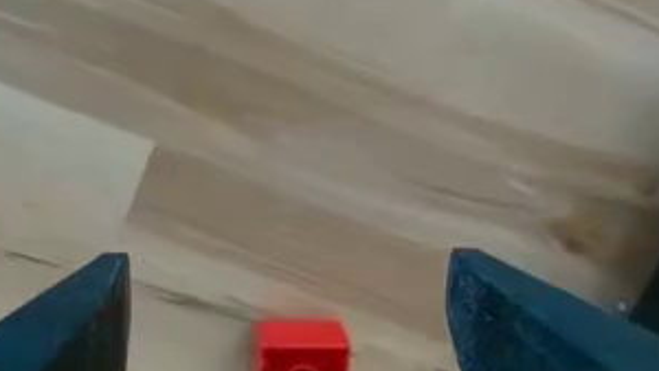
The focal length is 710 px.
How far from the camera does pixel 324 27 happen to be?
24.7 centimetres

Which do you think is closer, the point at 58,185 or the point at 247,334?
the point at 58,185

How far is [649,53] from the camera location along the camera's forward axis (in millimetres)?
270

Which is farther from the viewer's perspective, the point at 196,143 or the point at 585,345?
the point at 196,143

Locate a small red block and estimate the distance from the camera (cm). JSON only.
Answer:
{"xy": [302, 369], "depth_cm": 25.5}

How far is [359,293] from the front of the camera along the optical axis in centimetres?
27.5

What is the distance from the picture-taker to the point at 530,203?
10.94 inches

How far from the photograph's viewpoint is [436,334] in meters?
0.285

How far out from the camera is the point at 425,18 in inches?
9.93

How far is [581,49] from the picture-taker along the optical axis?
0.265 m

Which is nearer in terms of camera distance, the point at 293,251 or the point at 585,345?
the point at 585,345

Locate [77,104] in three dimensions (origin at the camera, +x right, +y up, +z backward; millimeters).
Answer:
(-88, 28, -237)

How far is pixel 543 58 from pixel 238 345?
0.502ft

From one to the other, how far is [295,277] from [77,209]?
8.4 centimetres

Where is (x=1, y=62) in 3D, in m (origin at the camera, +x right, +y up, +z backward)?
(-0.112, 0.042, -0.229)

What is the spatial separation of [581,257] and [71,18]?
20.7 cm

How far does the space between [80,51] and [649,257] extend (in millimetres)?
225

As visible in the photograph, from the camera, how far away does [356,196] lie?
26.5cm
